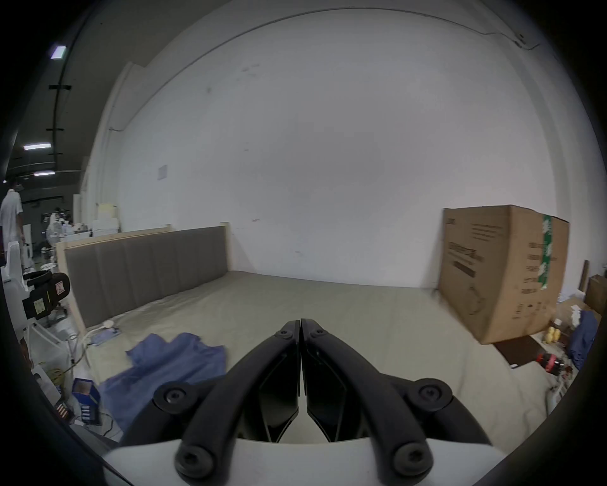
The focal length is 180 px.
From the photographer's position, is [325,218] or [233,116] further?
[233,116]

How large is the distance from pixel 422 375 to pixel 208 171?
1.836m

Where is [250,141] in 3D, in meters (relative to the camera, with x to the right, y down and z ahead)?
(-0.404, -0.776, 1.197)

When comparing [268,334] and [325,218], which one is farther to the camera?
[325,218]

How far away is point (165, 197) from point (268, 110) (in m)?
1.450

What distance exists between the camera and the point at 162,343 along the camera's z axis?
0.435 metres

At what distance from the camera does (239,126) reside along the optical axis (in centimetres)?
120.8

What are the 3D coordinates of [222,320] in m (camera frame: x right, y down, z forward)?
(-0.338, 0.321, 0.652)

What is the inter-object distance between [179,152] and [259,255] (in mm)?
1450

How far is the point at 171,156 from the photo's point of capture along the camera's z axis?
4.894 ft

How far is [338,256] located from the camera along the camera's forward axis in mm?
1119

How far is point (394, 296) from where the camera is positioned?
2.857 feet

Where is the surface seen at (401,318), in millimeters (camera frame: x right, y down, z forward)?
(420, 322, 653)

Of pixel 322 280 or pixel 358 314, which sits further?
pixel 322 280

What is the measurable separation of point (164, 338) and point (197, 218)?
123.0cm

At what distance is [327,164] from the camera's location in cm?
105.6

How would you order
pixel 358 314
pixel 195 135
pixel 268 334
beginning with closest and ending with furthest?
1. pixel 268 334
2. pixel 358 314
3. pixel 195 135

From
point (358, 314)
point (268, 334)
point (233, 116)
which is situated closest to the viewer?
point (268, 334)

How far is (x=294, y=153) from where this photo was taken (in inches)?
43.74

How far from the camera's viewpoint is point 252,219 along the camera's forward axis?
4.204 ft

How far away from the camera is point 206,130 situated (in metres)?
1.307

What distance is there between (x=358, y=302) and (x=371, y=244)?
384 millimetres

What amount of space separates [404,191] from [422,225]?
0.229 meters
